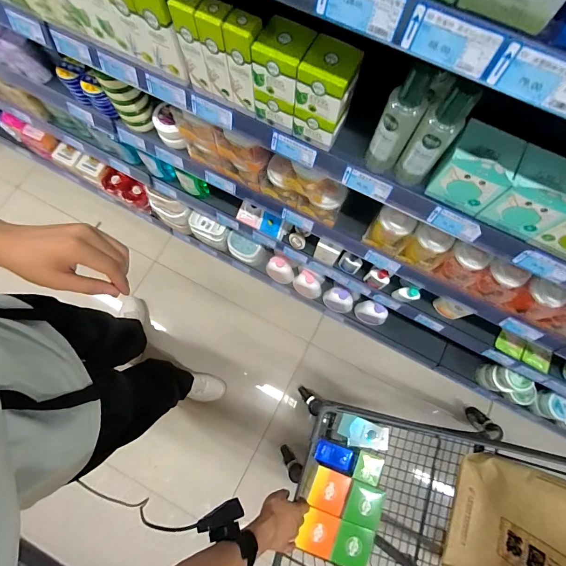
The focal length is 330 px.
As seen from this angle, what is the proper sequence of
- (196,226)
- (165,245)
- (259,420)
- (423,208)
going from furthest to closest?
(165,245), (259,420), (196,226), (423,208)

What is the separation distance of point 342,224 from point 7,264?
634 mm

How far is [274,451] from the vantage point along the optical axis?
1326 mm

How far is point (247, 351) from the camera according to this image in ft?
4.767

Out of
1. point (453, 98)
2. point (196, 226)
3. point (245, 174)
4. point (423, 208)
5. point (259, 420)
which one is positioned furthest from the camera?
point (259, 420)

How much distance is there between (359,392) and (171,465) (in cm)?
84.6

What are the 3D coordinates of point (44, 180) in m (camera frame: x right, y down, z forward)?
(-1.454, -0.626, 1.982)

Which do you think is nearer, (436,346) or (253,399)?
(436,346)

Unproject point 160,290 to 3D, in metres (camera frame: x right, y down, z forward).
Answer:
(-0.584, 0.036, 1.547)

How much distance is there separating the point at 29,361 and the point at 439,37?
0.651 meters

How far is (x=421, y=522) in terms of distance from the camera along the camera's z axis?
3.004 ft

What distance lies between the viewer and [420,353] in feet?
4.310

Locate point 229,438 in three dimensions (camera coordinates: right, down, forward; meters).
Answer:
(-0.228, 0.659, 1.375)

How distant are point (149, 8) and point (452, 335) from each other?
41.97 inches

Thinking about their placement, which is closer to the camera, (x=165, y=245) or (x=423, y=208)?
(x=423, y=208)

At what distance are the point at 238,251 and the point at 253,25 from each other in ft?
2.952

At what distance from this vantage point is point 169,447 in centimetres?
135.9

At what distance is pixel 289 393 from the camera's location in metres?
1.440

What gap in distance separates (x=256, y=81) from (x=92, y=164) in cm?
109.8

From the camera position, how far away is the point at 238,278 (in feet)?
5.143

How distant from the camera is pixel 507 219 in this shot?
1.573 feet

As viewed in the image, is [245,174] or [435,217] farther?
[245,174]

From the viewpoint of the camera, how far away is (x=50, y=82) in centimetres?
85.4
